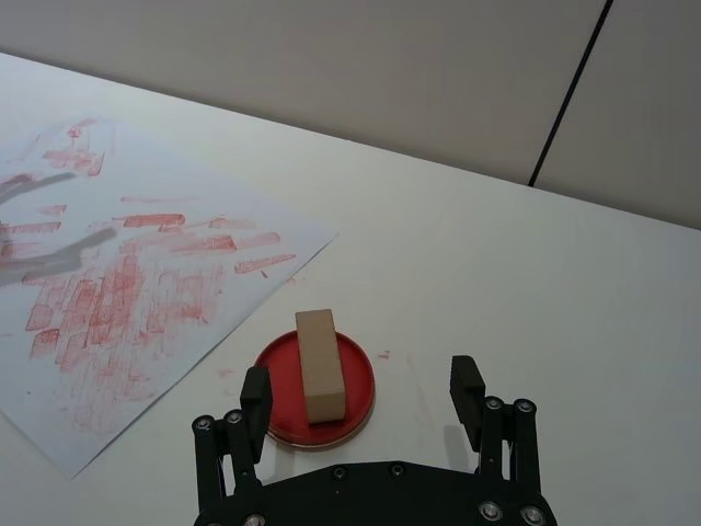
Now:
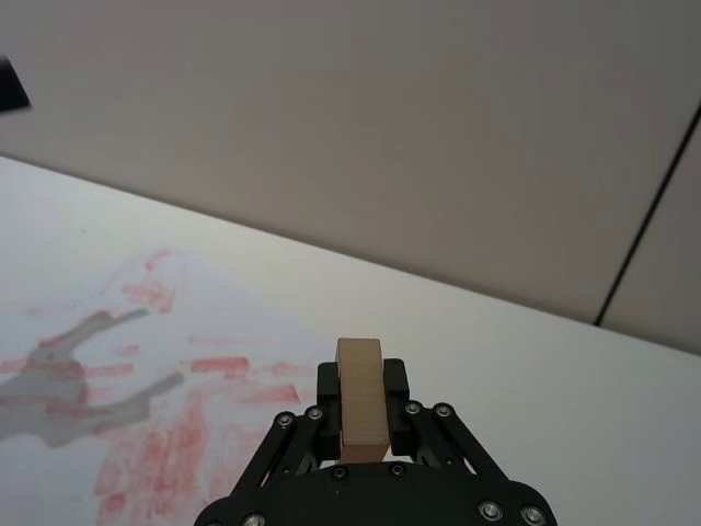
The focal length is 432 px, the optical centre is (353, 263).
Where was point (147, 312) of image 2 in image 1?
[73, 176]
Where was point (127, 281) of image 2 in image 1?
[48, 147]
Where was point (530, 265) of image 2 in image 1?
[469, 126]
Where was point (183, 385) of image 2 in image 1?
[115, 238]
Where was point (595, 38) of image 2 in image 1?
out of view
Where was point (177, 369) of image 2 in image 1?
[109, 225]
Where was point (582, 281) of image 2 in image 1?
[518, 140]
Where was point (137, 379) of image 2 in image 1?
[66, 234]
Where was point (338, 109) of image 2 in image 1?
out of view
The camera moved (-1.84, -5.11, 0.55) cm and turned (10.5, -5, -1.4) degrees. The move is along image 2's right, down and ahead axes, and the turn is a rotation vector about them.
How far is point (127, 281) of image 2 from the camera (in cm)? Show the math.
Same point in image 1: (48, 147)
Lens distortion: small
With the camera's turn undone = (48, 147) rotated by (-10.5, 5, 1.4) degrees = (111, 226)
Parallax in y = 226 - 281 = -55 px
Pixels from centre = 226 - 263 = -37 px
Depth = (focal length * move down - pixels from centre * move ahead) / parallax = (432 * (-5.11) - (-37) * 0.55) / (-55) = (-2207.52 - (-20.35)) / (-55) = -2187.17 / (-55) = 39.8 cm
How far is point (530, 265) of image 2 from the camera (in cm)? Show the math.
Same point in image 1: (469, 126)
Lens distortion: small
With the camera's turn undone = (469, 126) rotated by (-10.5, 5, 1.4) degrees = (507, 210)
Parallax in y = 210 - 265 = -55 px
Pixels from centre = 210 - 263 = -53 px
Depth = (focal length * move down - pixels from centre * move ahead) / parallax = (432 * (-5.11) - (-53) * 0.55) / (-55) = (-2207.52 - (-29.15)) / (-55) = -2178.37 / (-55) = 39.6 cm
